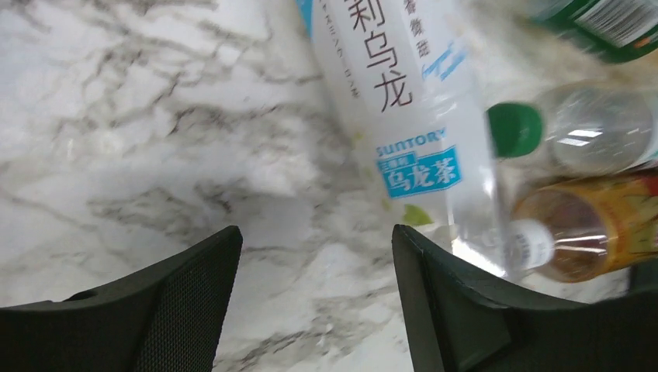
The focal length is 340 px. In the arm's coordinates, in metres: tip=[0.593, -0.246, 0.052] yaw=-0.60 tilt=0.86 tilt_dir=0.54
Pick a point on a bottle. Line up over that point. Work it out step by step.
Bottle: pixel (581, 133)
Going straight down, the gripper lands at: (291, 219)
Offset right in the picture ≈ 0.182 m
Offset up in the picture ≈ 0.047 m
Picture right, in the arm's axes = (cos(yaw), sin(yaw)) = (cos(-0.60), sin(-0.60)) = (0.825, -0.565)
Picture up, in the arm's axes = (-sin(yaw), cos(yaw)) = (0.565, 0.825)
Move = offset right * picture right + offset up * picture up = 0.182 * (0.825, -0.565) + 0.047 * (0.565, 0.825) = (0.177, -0.064) m
Target = tip + move = (0.593, -0.246) + (0.177, -0.064) = (0.770, -0.310) m
Length of the move = sqrt(0.177^2 + (-0.064)^2) = 0.188 m
Lined up already (within 0.02 m)? 0.188 >= 0.02, so no
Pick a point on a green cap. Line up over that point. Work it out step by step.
Green cap: pixel (514, 118)
Going straight down, the gripper lands at: (291, 219)
Offset right in the picture ≈ 0.112 m
Offset up in the picture ≈ 0.054 m
Picture right, in the arm's axes = (cos(yaw), sin(yaw)) = (cos(-0.60), sin(-0.60)) = (0.825, -0.565)
Picture up, in the arm's axes = (-sin(yaw), cos(yaw)) = (0.565, 0.825)
Move = offset right * picture right + offset up * picture up = 0.112 * (0.825, -0.565) + 0.054 * (0.565, 0.825) = (0.123, -0.019) m
Target = tip + move = (0.593, -0.246) + (0.123, -0.019) = (0.716, -0.265) m
Length of the move = sqrt(0.123^2 + (-0.019)^2) = 0.124 m
Lined up already (within 0.02 m)? 0.124 >= 0.02, so no
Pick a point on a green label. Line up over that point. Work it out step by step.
Green label: pixel (608, 26)
Going straight down, the gripper lands at: (291, 219)
Offset right in the picture ≈ 0.153 m
Offset up in the picture ≈ 0.101 m
Picture right, in the arm's axes = (cos(yaw), sin(yaw)) = (cos(-0.60), sin(-0.60)) = (0.825, -0.565)
Picture up, in the arm's axes = (-sin(yaw), cos(yaw)) = (0.565, 0.825)
Move = offset right * picture right + offset up * picture up = 0.153 * (0.825, -0.565) + 0.101 * (0.565, 0.825) = (0.183, -0.003) m
Target = tip + move = (0.593, -0.246) + (0.183, -0.003) = (0.776, -0.249) m
Length of the move = sqrt(0.183^2 + (-0.003)^2) = 0.183 m
Lined up already (within 0.02 m)? 0.183 >= 0.02, so no
